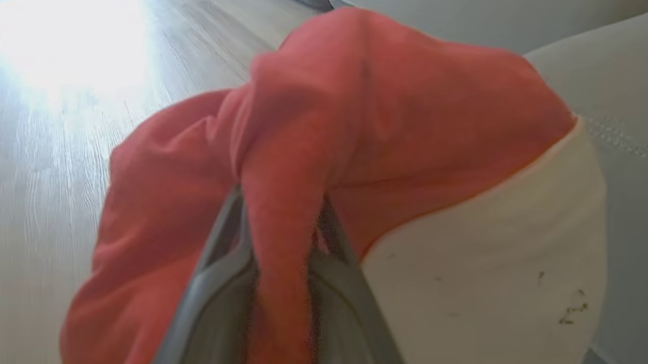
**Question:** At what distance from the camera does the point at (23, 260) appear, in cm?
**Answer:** 83.3 centimeters.

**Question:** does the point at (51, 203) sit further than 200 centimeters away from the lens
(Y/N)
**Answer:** N.

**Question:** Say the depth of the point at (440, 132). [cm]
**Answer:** 11.1 centimeters.

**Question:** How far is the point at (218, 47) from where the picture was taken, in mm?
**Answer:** 1570 millimeters.

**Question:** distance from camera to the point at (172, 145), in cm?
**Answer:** 11.2 centimeters.

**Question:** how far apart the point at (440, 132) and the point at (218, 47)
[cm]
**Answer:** 158.0 centimeters.

